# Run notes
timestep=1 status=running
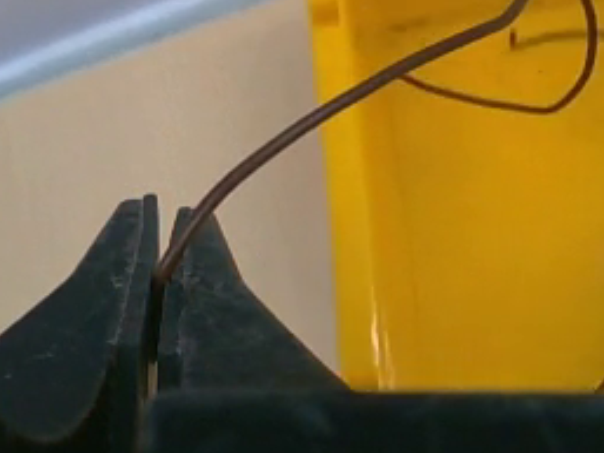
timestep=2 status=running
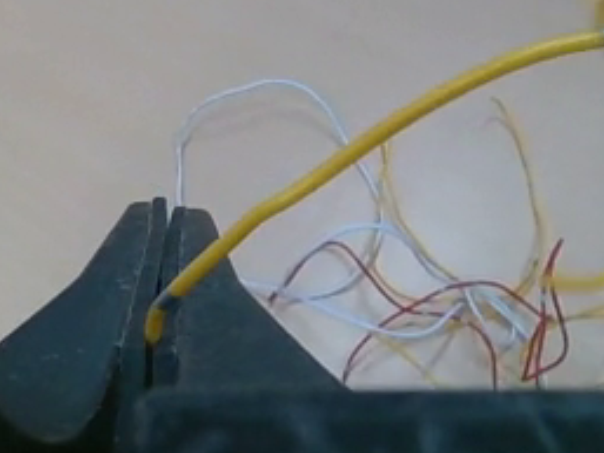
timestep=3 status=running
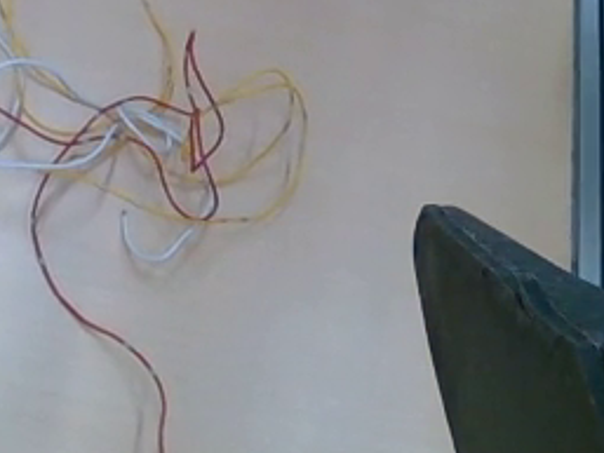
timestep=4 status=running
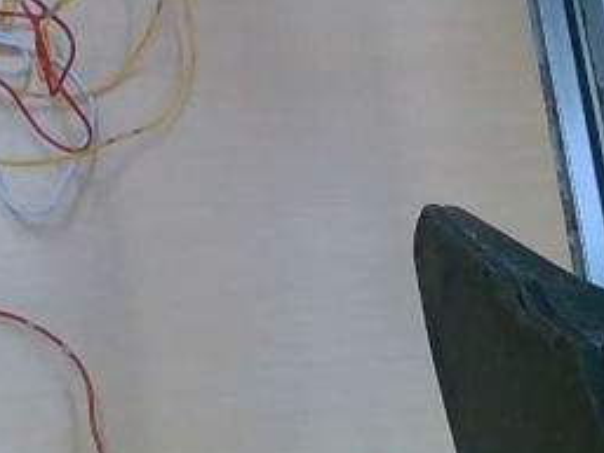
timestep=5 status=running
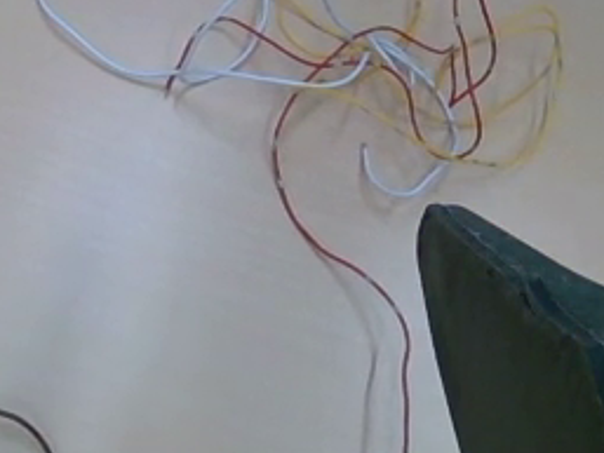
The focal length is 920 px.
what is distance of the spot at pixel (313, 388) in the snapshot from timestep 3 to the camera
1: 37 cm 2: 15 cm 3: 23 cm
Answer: 1
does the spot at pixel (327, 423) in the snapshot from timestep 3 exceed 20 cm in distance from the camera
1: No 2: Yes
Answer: 2
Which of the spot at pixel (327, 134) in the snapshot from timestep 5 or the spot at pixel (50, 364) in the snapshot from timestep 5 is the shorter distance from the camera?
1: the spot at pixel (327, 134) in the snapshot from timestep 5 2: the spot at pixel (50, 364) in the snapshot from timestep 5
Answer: 2
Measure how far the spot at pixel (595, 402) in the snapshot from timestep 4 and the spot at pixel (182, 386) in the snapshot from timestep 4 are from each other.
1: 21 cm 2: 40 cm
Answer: 1
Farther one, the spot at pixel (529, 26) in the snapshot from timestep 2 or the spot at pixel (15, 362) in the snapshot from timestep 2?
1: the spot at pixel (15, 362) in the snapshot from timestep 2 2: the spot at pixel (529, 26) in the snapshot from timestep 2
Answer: 2
